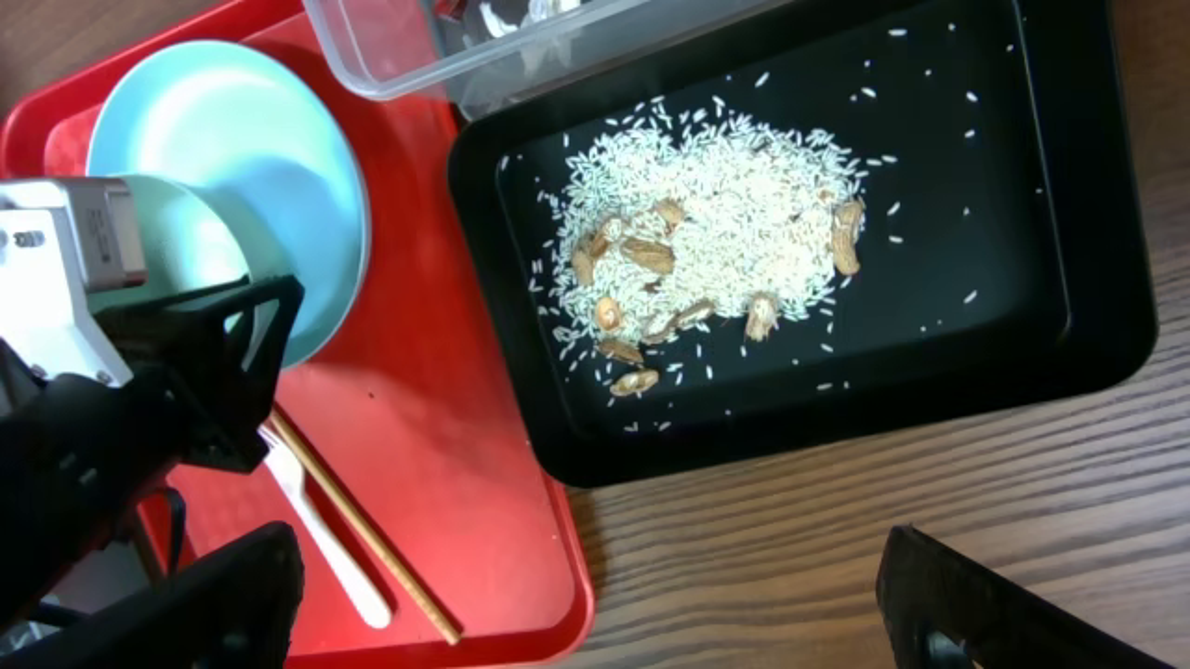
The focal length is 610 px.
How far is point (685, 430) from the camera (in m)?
0.32
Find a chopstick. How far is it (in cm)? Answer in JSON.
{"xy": [287, 433], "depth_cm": 37.5}
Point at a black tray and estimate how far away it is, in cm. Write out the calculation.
Position in the image: (1051, 337)
Edges: (481, 285), (1129, 160)
Apparent span = sqrt((1129 - 481)^2 + (285 - 160)^2) = 660 px
Actual span: about 27.3 cm
Distance = focal length * actual span / apparent span = 610 * 27.3 / 660 = 25.2 cm
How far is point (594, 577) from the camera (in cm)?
35.7
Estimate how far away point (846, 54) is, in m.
0.27
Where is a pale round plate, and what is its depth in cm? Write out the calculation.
Position in the image: (216, 123)
Edges: (135, 69), (360, 288)
Apparent span = sqrt((360 - 135)^2 + (288 - 69)^2) = 314 px
Actual span: about 17.1 cm
Distance = focal length * actual span / apparent span = 610 * 17.1 / 314 = 33.2 cm
